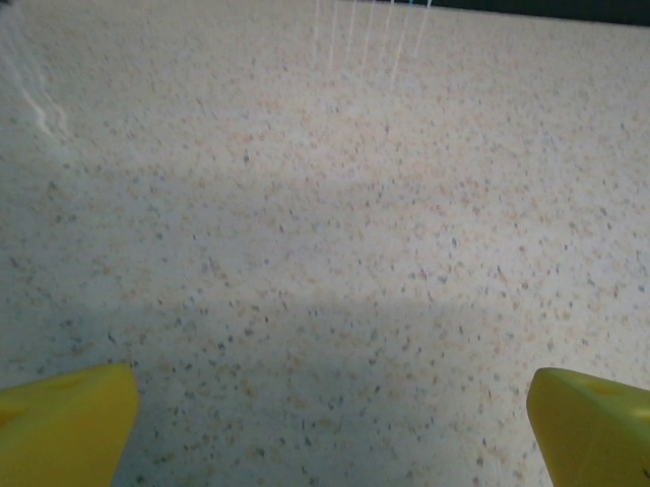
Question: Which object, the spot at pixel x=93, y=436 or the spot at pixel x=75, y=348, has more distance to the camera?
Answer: the spot at pixel x=75, y=348

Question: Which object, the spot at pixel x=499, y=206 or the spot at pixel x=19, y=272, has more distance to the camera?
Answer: the spot at pixel x=499, y=206

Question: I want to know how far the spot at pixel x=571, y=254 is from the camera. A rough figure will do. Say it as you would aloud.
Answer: eight inches

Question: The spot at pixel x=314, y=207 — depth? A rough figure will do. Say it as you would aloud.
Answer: eight inches

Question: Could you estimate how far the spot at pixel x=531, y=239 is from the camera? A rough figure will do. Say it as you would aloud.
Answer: eight inches

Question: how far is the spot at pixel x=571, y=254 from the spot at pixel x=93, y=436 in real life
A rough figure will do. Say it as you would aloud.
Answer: nine inches

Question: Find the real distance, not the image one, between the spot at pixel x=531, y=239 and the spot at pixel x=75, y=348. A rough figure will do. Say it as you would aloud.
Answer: nine inches

